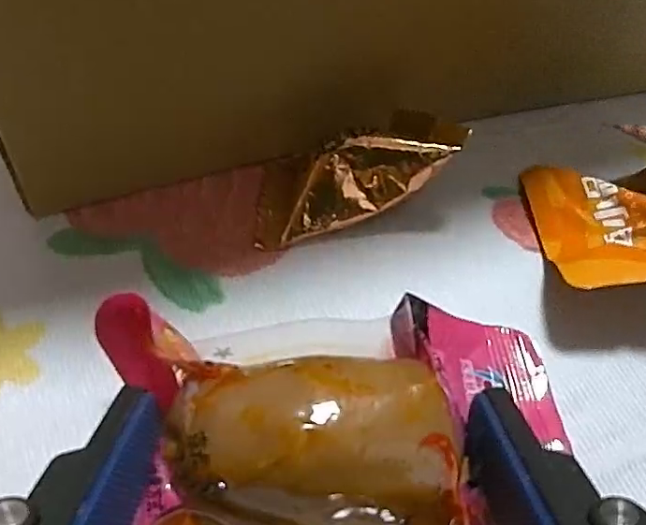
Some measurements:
(1) Which object lies further away from the lens, pixel (558, 339) or pixel (357, 497)?
Solution: pixel (558, 339)
(2) I want to know how far pixel (334, 373) is from the camera.
Solution: 101 millimetres
(3) Ranking pixel (215, 101) and pixel (154, 521) by distance from the camera, which comes out farther?
Solution: pixel (215, 101)
(4) distance camera pixel (607, 6)
Solution: 175 millimetres
